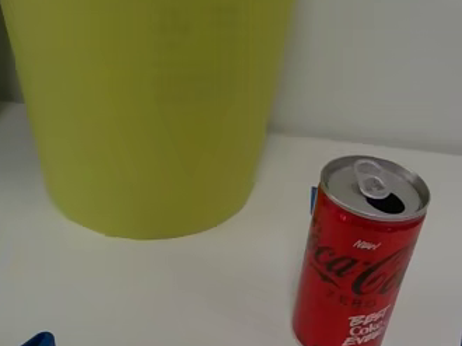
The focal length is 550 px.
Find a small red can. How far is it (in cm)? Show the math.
Location: (357, 264)
Edges: (307, 243), (404, 277)
Size in the image = sqrt((404 - 307)**2 + (277 - 243)**2) = 103 px
Actual size ~ 5.0 cm
Distance from the camera = focal length * actual size / size in the image = 550 * 5.0 / 103 = 26.7 cm
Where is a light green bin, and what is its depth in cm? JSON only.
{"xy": [151, 14], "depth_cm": 27.3}
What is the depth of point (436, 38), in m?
0.464
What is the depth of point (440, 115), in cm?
50.4
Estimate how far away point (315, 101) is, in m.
0.501
